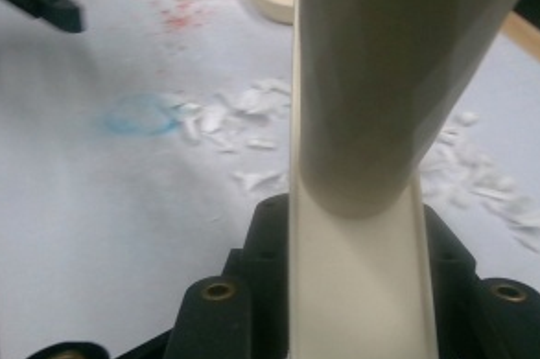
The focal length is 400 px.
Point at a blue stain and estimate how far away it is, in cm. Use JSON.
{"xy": [139, 116], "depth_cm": 28.6}
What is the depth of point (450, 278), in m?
0.081
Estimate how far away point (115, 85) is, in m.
0.303
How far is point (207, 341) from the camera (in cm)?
6.0
